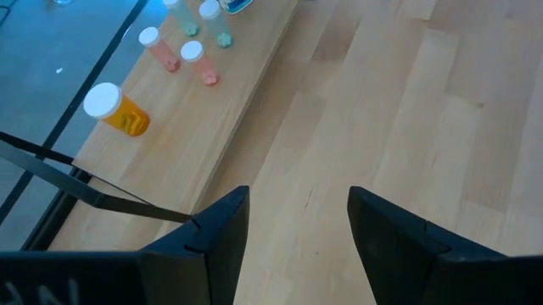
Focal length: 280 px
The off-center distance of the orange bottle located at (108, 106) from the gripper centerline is 0.200 m to the left.
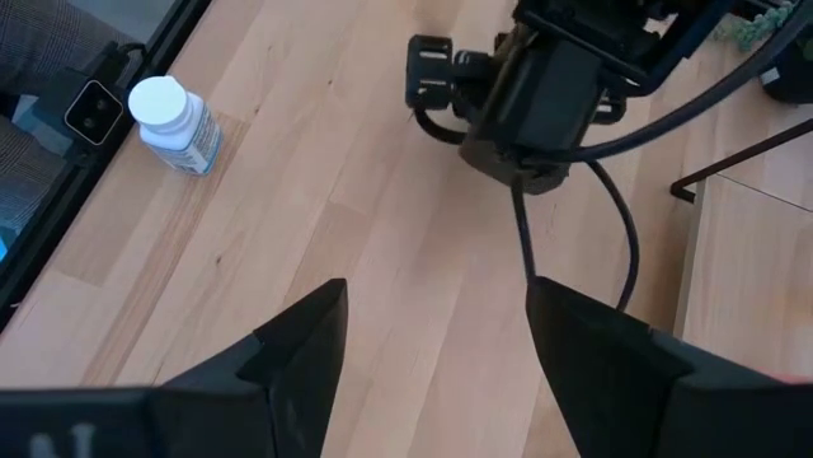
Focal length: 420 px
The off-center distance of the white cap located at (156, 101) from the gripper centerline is 0.191 m to the left.
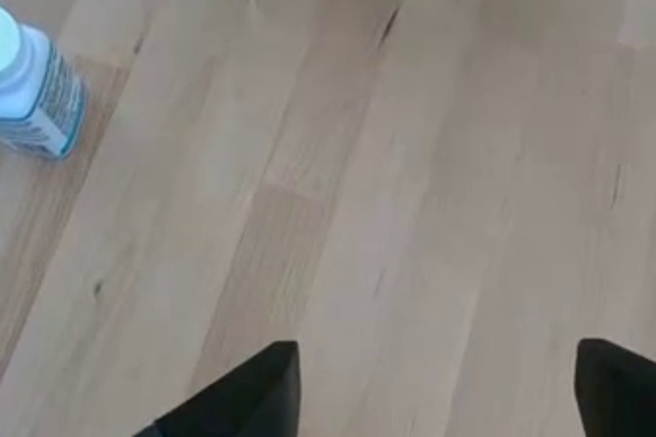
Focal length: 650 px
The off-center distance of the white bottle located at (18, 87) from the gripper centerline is 0.187 m to the left.
